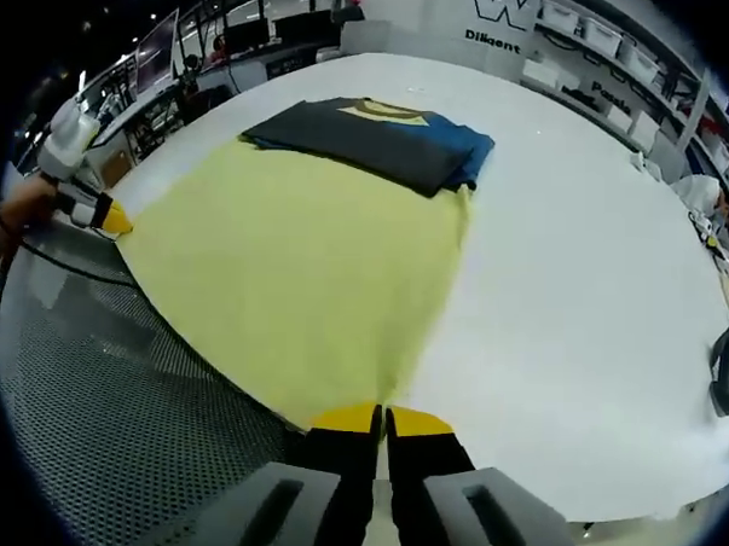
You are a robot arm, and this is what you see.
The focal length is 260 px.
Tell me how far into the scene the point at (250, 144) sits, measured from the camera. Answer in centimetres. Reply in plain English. The point at (250, 144) lies at roughly 31.4 centimetres from the camera.
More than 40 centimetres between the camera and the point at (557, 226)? No
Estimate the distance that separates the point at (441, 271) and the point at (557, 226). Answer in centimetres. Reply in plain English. A string stretched from the point at (441, 271) to the point at (557, 226) would measure 16.2 centimetres.
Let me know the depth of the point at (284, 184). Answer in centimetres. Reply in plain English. Judging by eye, the point at (284, 184) is 25.0 centimetres from the camera.
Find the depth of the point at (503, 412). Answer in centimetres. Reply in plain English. The scene depth at the point at (503, 412) is 12.7 centimetres.
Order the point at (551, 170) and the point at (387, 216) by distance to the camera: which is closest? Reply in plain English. Between the point at (387, 216) and the point at (551, 170), the nearer to the camera turns out to be the point at (387, 216).
